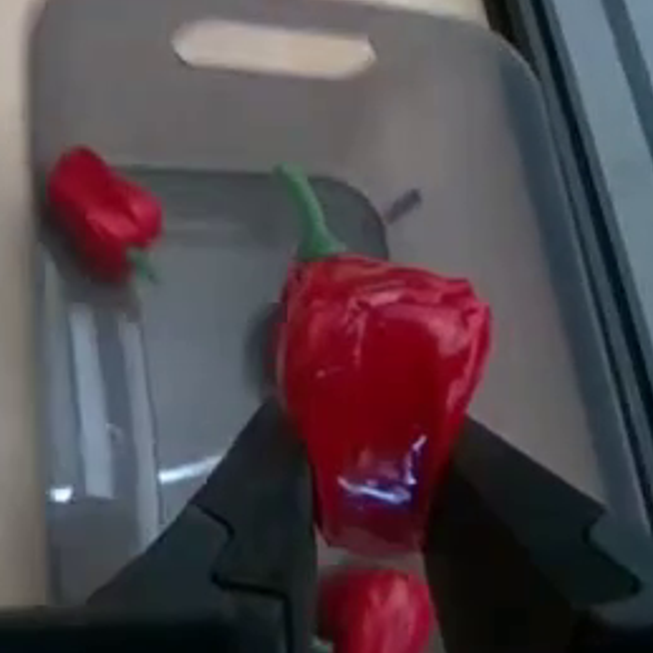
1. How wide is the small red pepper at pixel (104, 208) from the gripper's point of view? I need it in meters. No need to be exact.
0.03
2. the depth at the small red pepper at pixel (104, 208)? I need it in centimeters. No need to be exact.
22
